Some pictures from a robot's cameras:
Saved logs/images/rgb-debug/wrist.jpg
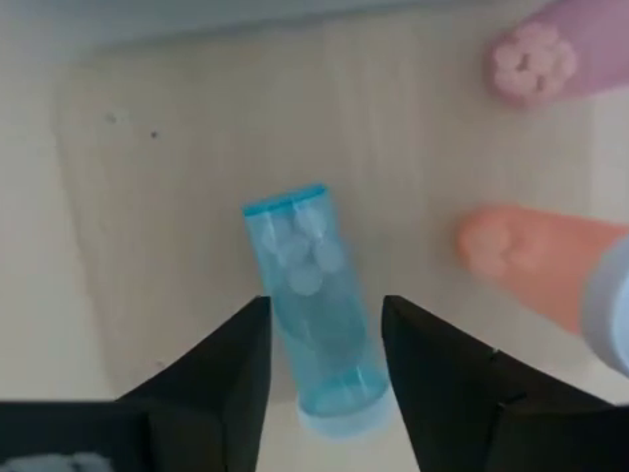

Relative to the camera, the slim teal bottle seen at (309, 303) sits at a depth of 11.7 cm.
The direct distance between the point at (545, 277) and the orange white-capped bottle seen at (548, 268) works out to 0.2 cm.
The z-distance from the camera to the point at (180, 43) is 11.3 cm.
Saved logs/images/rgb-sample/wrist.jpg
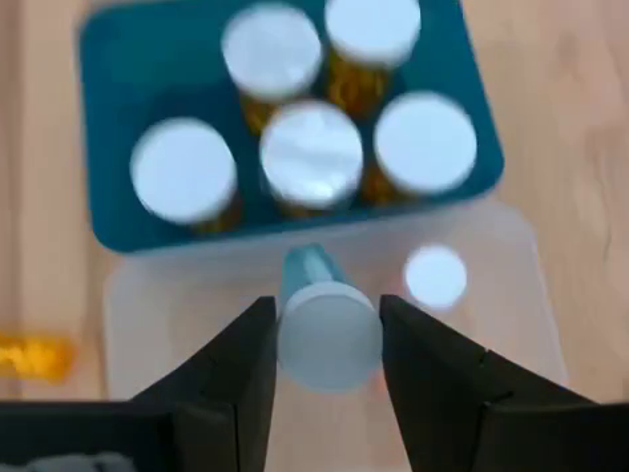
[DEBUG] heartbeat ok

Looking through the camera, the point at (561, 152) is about 27.1 cm away.
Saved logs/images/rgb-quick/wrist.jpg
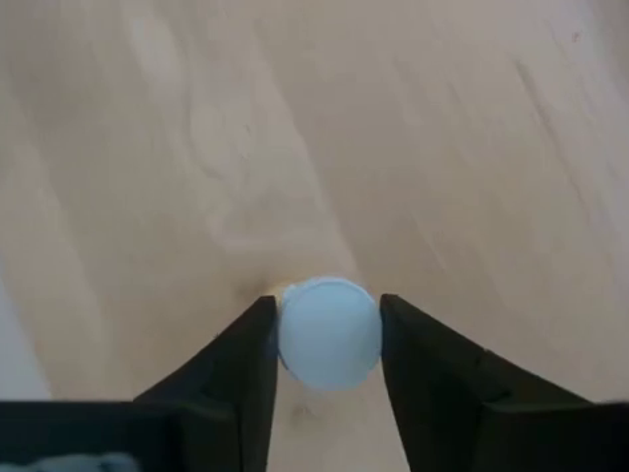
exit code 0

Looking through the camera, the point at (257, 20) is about 17.1 cm away.
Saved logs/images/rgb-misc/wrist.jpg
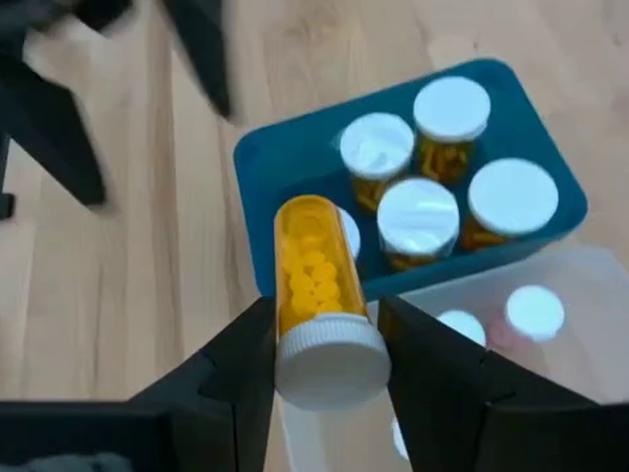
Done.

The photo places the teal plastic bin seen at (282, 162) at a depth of 31.3 cm.
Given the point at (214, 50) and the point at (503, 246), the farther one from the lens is the point at (503, 246).
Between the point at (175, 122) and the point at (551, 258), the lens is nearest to the point at (551, 258).
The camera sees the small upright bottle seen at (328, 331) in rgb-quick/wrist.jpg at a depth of 9.9 cm.
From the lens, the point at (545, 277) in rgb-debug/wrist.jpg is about 8.6 cm away.
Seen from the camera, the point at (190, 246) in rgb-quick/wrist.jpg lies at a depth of 15.9 cm.
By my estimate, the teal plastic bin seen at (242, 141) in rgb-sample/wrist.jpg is 26.0 cm from the camera.
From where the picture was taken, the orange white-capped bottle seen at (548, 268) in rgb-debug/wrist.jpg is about 8.5 cm away.
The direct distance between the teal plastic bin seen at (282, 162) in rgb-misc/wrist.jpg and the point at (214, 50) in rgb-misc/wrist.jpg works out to 16.9 cm.
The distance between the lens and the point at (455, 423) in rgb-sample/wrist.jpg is 6.8 cm.
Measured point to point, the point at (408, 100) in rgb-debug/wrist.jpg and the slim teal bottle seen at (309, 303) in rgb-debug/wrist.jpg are 6.2 cm apart.
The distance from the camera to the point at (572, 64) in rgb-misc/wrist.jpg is 34.4 cm.
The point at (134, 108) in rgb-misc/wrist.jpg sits 40.8 cm from the camera.
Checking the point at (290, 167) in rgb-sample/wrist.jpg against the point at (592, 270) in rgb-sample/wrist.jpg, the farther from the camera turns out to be the point at (592, 270) in rgb-sample/wrist.jpg.
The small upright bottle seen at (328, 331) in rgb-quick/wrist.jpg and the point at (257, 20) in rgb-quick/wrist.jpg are 13.2 cm apart.
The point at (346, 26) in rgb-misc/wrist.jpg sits 40.0 cm from the camera.
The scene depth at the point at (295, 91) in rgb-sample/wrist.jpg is 19.8 cm.
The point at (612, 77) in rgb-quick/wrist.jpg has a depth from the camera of 18.8 cm.
